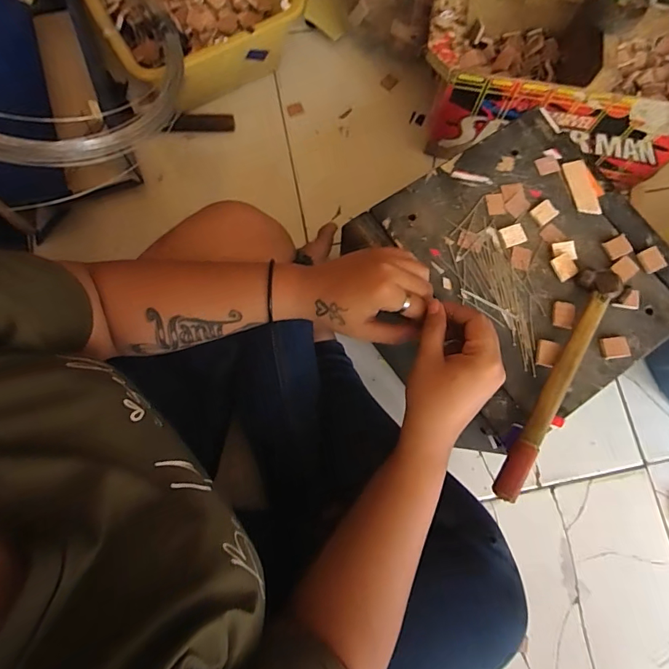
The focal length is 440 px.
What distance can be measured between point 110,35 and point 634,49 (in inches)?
28.49

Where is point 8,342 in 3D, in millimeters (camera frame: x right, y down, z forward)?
(-203, 5, 272)

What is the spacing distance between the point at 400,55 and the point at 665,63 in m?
0.38

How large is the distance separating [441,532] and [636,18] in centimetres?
61.1

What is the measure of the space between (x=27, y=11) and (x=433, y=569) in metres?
0.97

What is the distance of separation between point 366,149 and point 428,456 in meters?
0.55

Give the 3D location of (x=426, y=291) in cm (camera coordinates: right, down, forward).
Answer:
(8.0, -3.7, 37.9)

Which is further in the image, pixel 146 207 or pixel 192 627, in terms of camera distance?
pixel 146 207

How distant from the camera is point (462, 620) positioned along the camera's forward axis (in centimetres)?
38.1

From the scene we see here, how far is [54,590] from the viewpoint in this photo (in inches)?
7.56

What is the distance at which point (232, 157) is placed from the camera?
69.9cm

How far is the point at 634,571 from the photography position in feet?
1.91

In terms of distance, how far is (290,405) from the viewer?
0.56 meters

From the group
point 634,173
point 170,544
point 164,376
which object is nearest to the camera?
point 170,544

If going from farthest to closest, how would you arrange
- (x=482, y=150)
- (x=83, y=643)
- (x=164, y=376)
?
1. (x=164, y=376)
2. (x=482, y=150)
3. (x=83, y=643)

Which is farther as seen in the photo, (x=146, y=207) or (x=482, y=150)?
(x=146, y=207)

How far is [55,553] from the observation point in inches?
7.98

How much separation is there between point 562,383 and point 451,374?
0.14m

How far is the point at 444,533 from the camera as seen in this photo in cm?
40.9

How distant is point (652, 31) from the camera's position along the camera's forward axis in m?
0.62

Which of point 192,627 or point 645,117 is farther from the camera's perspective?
point 645,117

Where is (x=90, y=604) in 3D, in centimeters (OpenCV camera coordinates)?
(-10.9, 12.1, 19.6)

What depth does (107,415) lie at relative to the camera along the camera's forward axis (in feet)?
0.93
